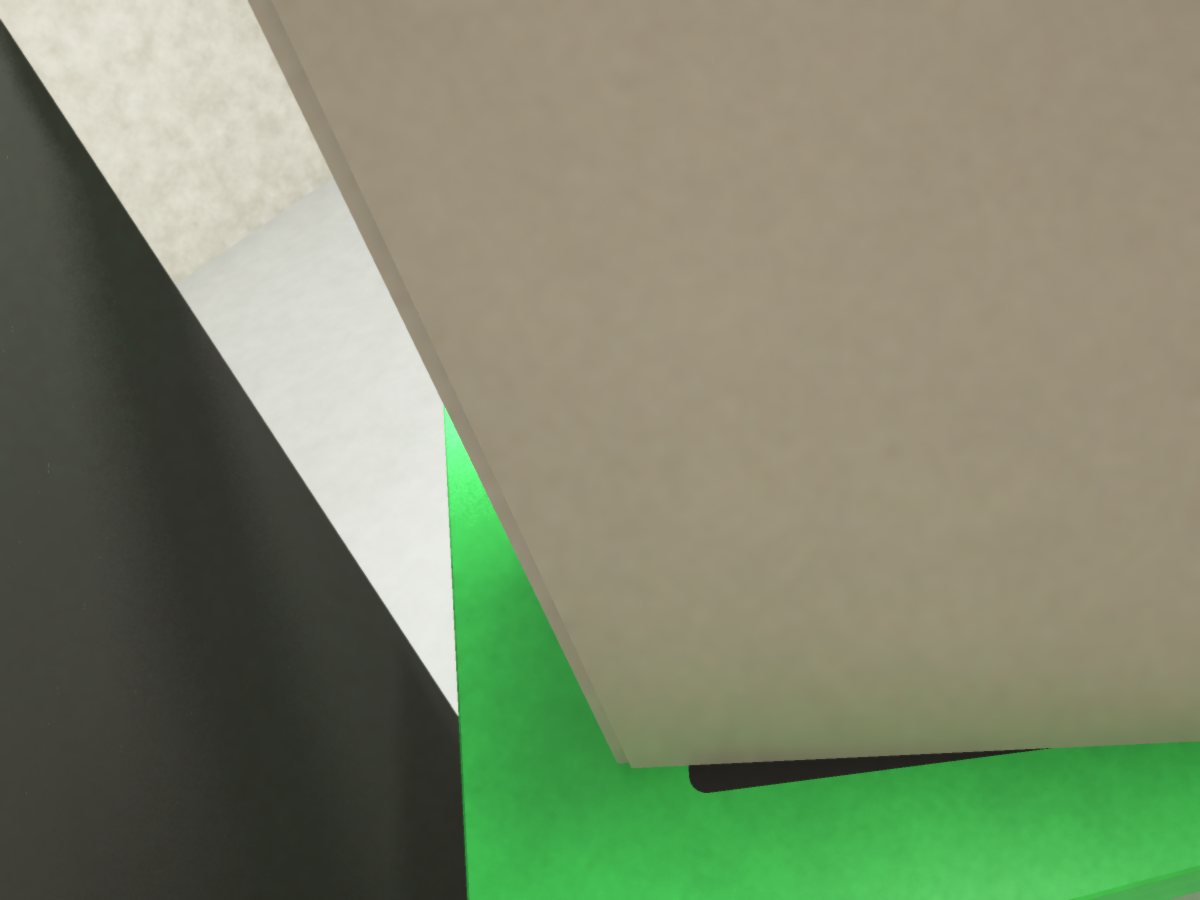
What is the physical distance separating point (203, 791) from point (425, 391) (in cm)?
169.7

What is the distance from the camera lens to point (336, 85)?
309 mm

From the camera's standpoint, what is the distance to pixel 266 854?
2.851 ft

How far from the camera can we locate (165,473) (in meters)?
0.892

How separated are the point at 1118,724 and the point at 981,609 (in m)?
0.128

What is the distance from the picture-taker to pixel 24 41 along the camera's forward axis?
270.0cm

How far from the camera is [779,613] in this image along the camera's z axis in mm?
477

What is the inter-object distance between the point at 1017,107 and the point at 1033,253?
5.3 cm

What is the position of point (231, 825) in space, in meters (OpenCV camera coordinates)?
(-0.306, 0.312, 0.827)

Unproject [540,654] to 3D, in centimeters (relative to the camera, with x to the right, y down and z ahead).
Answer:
(-4.0, 13.8, 67.3)

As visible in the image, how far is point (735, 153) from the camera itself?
0.314m

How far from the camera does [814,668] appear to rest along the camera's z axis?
50.6cm

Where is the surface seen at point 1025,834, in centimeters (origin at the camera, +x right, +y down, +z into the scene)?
(21.8, 19.7, 51.1)

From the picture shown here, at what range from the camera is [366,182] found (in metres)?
0.332

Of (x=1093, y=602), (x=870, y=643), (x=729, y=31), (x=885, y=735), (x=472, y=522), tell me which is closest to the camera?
(x=729, y=31)

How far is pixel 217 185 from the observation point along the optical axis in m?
3.215

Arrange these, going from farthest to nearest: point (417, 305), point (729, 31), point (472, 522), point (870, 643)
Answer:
point (472, 522), point (870, 643), point (417, 305), point (729, 31)

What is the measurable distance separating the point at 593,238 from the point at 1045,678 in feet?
1.081

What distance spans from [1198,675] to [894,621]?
0.153 metres

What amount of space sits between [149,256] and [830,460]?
820mm

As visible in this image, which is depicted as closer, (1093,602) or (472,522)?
(1093,602)

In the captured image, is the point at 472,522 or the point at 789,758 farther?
the point at 472,522
